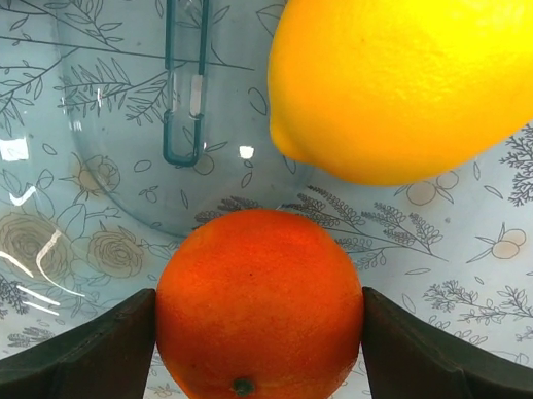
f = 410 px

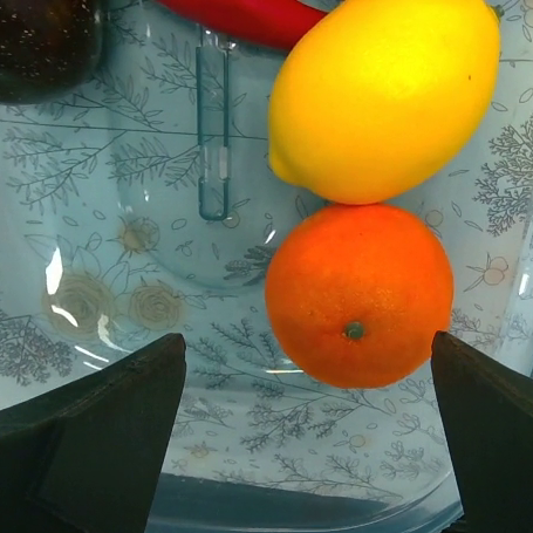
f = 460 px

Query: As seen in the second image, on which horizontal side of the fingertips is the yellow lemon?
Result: Right
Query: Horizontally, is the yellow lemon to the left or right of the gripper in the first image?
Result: Right
